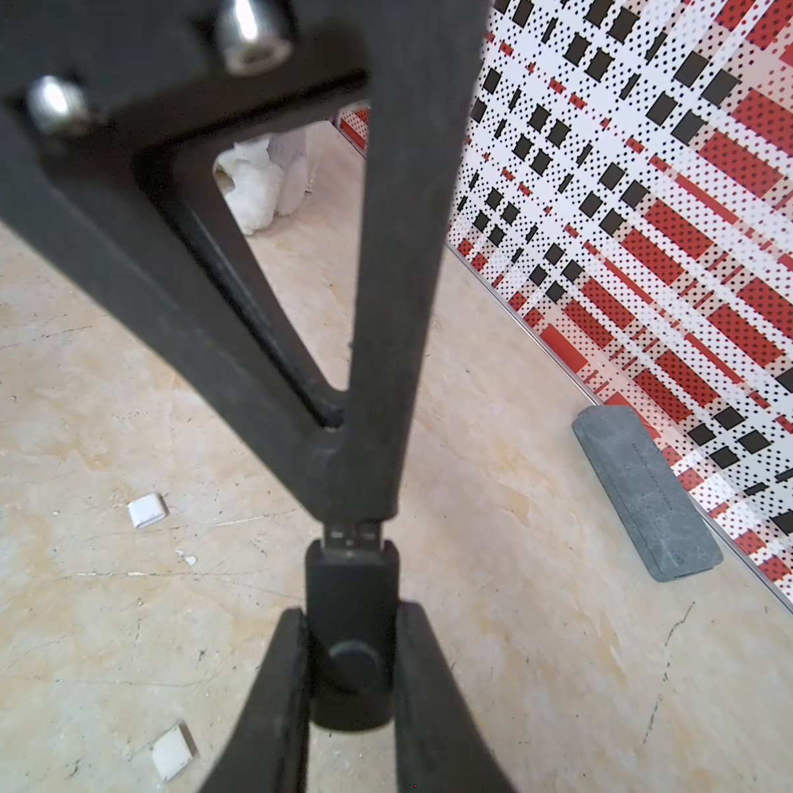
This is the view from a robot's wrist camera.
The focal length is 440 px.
Does the grey case at (645, 490) stretch wider than 3.7 centimeters?
[A] Yes
[B] No
[A] Yes
In terms of depth, which comes first from the camera: the black usb drive at (350, 618) or the grey case at (645, 490)?
[A] the black usb drive
[B] the grey case
[A] the black usb drive
